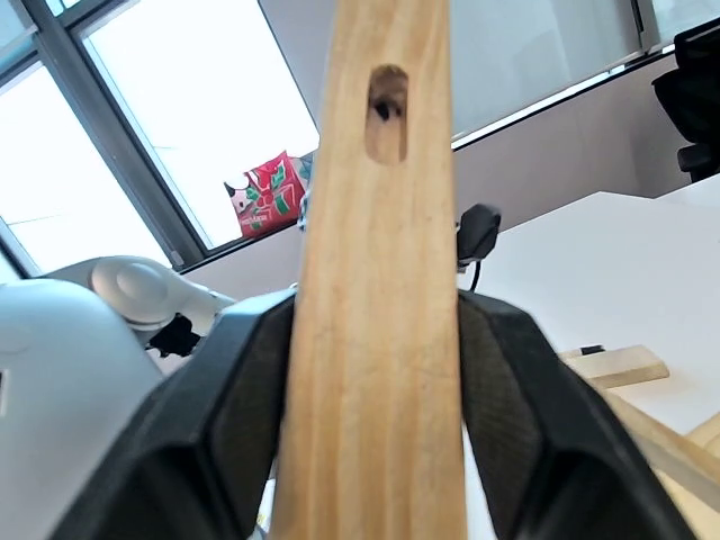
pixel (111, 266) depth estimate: 278 mm
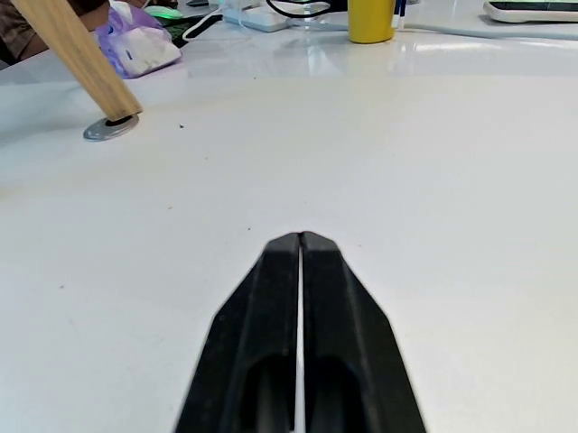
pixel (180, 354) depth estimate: 122 mm
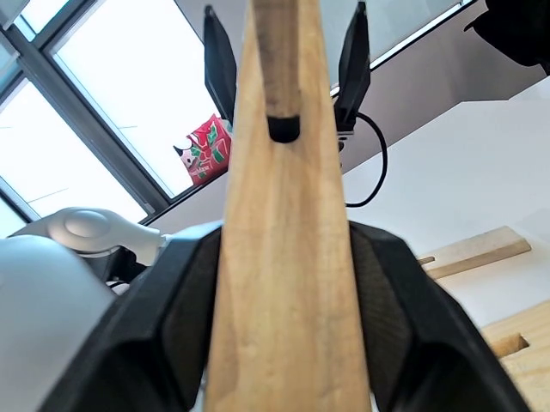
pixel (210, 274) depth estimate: 76 mm
